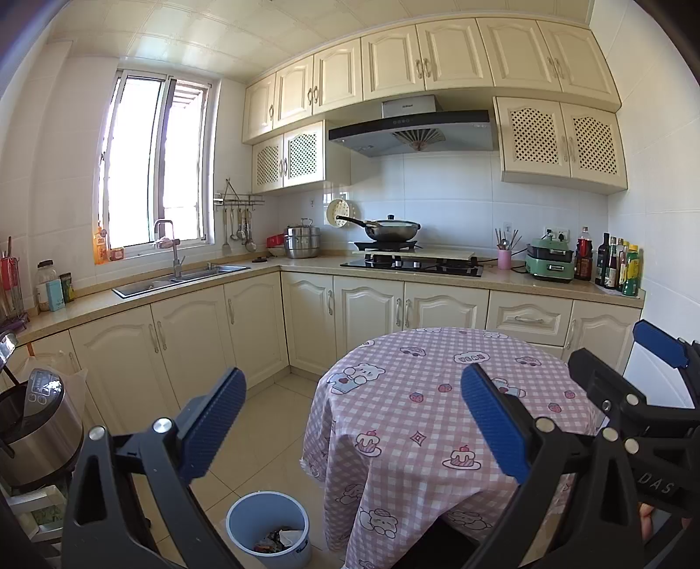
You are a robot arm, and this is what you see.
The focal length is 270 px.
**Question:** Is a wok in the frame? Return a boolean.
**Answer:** True

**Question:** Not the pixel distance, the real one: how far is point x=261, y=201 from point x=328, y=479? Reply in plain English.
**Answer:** I get 2.16 m.

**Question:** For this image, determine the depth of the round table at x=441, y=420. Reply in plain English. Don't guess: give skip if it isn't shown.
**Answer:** Maybe 0.40 m.

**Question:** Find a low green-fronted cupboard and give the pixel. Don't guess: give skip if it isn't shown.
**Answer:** skip

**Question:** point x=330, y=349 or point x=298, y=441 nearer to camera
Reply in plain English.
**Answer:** Closer: point x=298, y=441

